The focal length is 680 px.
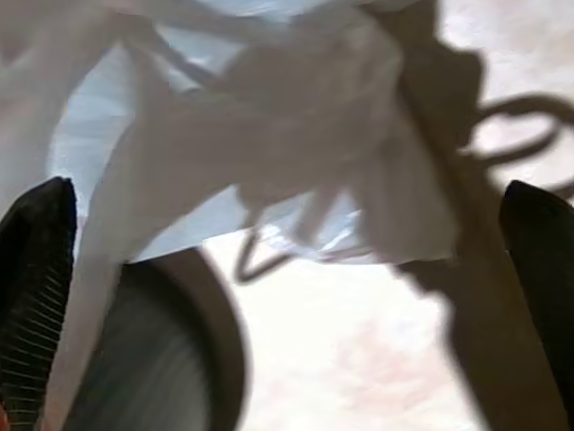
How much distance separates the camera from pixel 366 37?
0.430 metres

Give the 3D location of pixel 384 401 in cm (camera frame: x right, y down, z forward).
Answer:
(7.1, 13.8, 50.4)

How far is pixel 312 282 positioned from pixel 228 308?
6.6 cm

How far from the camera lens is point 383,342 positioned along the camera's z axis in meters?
0.494

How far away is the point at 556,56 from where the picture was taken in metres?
0.433

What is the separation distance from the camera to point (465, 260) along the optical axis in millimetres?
473

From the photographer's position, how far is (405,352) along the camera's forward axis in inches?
19.43

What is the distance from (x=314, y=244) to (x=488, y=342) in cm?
14.2

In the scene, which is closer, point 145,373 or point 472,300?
point 145,373

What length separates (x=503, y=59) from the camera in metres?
0.436

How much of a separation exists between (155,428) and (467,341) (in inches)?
9.21

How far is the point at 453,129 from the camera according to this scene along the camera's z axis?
45.0 cm

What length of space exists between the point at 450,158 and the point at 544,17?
10.2 cm

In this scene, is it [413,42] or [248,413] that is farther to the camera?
[248,413]

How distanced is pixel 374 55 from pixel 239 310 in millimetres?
206

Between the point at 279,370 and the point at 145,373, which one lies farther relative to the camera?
the point at 279,370

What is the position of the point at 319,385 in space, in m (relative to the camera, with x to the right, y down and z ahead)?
(0.023, 0.128, 0.508)

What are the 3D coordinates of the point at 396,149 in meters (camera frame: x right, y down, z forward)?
(0.071, -0.043, 0.453)

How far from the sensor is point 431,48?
439mm

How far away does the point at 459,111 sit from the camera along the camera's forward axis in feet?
1.466

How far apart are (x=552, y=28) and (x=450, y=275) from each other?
0.564 ft
